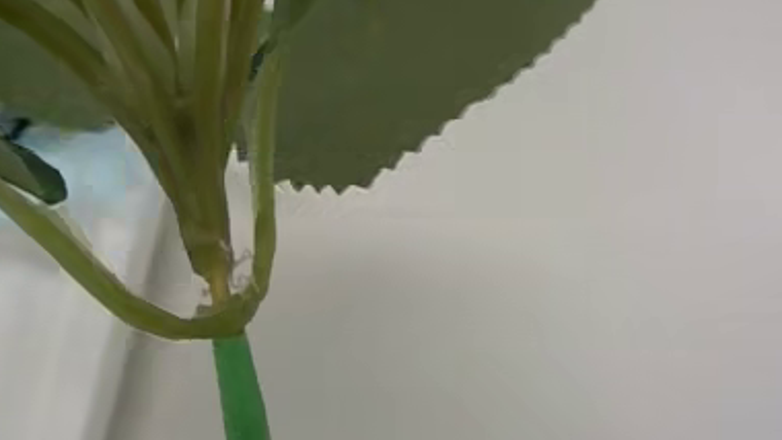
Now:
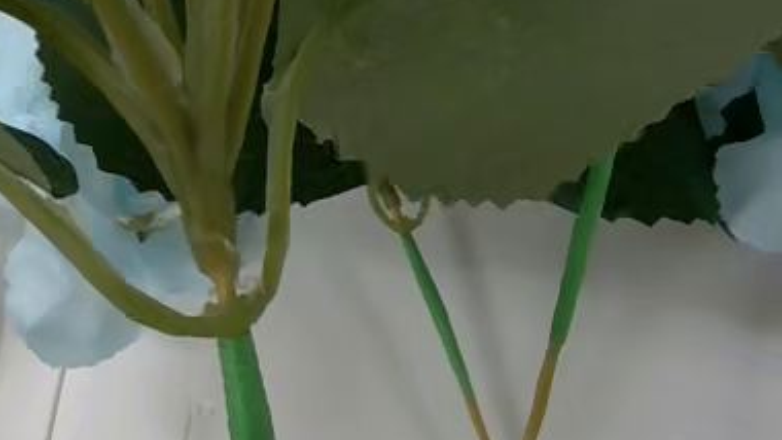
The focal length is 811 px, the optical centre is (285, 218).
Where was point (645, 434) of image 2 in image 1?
out of view
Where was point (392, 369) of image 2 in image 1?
out of view
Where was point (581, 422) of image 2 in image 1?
out of view
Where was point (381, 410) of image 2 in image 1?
out of view
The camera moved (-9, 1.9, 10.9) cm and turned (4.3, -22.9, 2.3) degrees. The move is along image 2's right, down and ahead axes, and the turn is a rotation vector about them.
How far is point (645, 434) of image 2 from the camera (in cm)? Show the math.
In image 1: out of view, so can't triangulate
Estimated depth: about 20.9 cm
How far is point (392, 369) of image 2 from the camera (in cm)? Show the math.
In image 1: out of view, so can't triangulate
Estimated depth: about 22.8 cm
